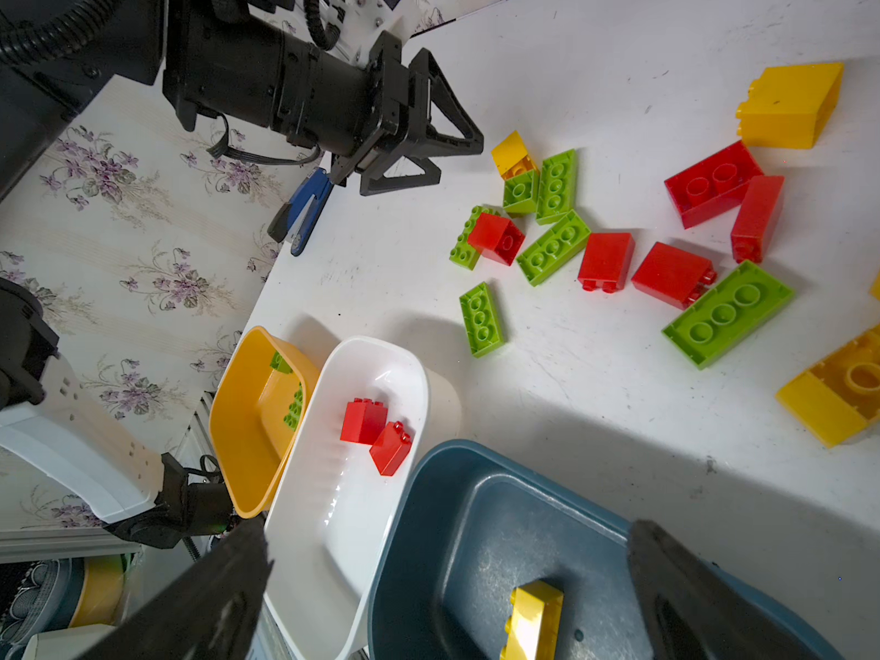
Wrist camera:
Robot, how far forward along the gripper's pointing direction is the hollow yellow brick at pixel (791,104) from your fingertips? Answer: 194 millimetres
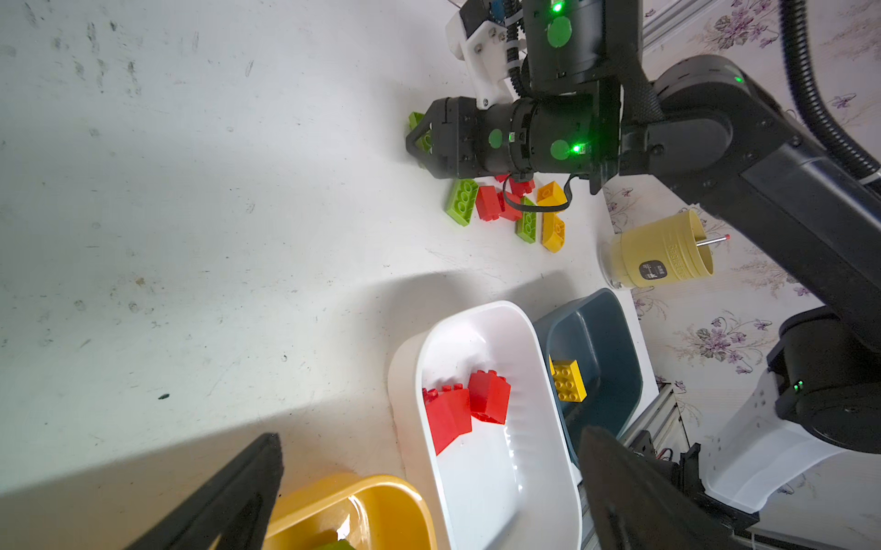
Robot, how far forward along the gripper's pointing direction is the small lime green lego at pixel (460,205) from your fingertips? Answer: 318 millimetres
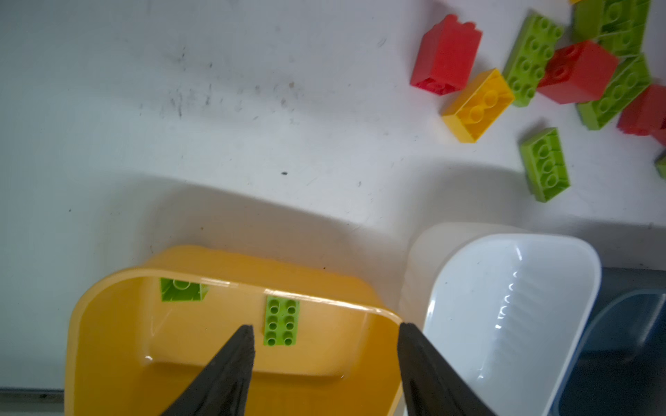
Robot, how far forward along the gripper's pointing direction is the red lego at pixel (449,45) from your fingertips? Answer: 139 millimetres
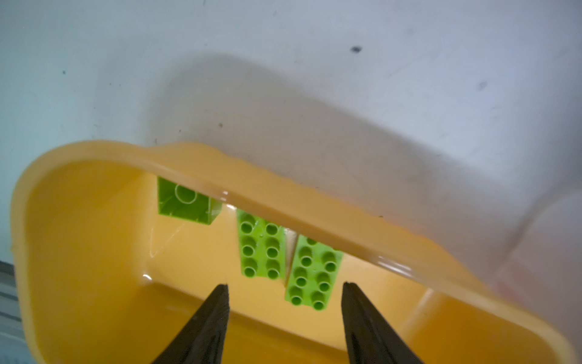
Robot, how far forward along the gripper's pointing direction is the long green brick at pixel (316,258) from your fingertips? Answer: 39 millimetres
